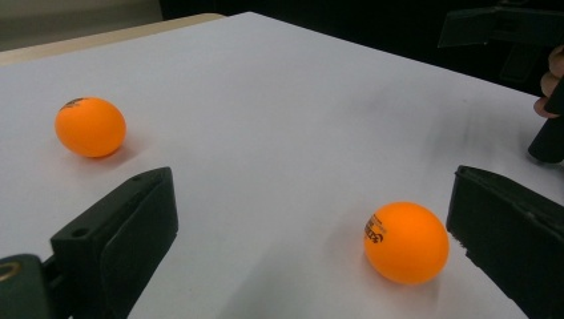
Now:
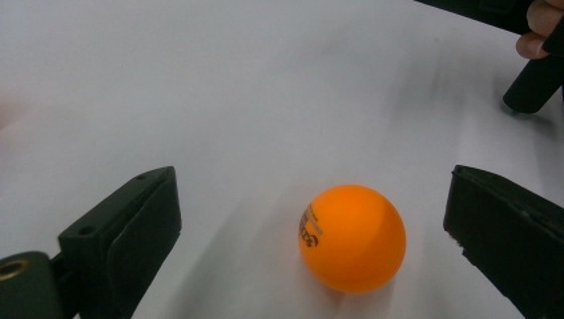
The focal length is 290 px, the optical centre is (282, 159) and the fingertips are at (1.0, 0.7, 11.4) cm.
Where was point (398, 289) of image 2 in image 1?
[443, 287]
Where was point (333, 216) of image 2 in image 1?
[394, 220]
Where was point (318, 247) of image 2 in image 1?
[383, 243]
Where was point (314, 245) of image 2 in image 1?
[379, 241]
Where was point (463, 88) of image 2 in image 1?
[491, 140]
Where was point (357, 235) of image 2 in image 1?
[412, 234]
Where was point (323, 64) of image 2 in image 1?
[369, 117]
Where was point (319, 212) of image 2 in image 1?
[383, 217]
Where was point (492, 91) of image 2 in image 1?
[518, 143]
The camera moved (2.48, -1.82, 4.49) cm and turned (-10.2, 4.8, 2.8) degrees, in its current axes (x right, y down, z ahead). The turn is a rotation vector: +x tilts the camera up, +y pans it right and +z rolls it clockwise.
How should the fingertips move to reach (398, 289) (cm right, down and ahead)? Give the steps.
Match in image 1: (443, 287)
Lens distortion: small
Without the rotation = (443, 287) rotated by (10.2, -4.8, -2.8) degrees = (409, 219)
Parallax in y = 219 - 289 = -70 px
Pixels from centre = 219 - 159 = 60 px
Depth = (focal length × move down - pixels from centre × move ahead) / parallax = (290 × (-1.82) - 60 × 4.49) / (-70) = (-527.8 - 269.4) / (-70) = -797.2 / (-70) = 11.4 cm
Right of the camera = (x - centre x) × depth / focal length = (398 - 282) × 11.4 / 290 = 4.6 cm
Down from the camera = (y - centre y) × depth / focal length = (289 - 159) × 11.4 / 290 = 5.1 cm
From the fingertips = (right, down, depth) - fingertips = (4.6, 5.1, 11.4) - (1.0, 0.7, 11.4) = (3.6, 4.4, 0.0) cm
If I closed now, would that point be between the fingertips? no
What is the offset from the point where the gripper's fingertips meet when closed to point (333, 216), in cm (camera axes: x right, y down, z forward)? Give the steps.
Match in image 1: (394, 220)
Lens distortion: small
Without the rotation = (394, 220) rotated by (10.2, -4.8, -2.8) degrees = (366, 162)
Parallax in y = 162 - 216 = -54 px
Pixels from centre = 162 - 159 = 3 px
Depth = (focal length × move down - pixels from centre × move ahead) / parallax = (290 × (-1.82) - 3 × 4.49) / (-54) = (-527.8 - 13.47) / (-54) = -541.27 / (-54) = 10.0 cm
Right of the camera = (x - centre x) × depth / focal length = (333 - 282) × 10.0 / 290 = 1.8 cm
Down from the camera = (y - centre y) × depth / focal length = (216 - 159) × 10.0 / 290 = 2.0 cm
From the fingertips = (right, down, depth) - fingertips = (1.8, 2.0, 10.0) - (1.0, 0.7, 11.4) = (0.8, 1.3, -1.4) cm
If I closed now, would that point be between the fingertips? yes
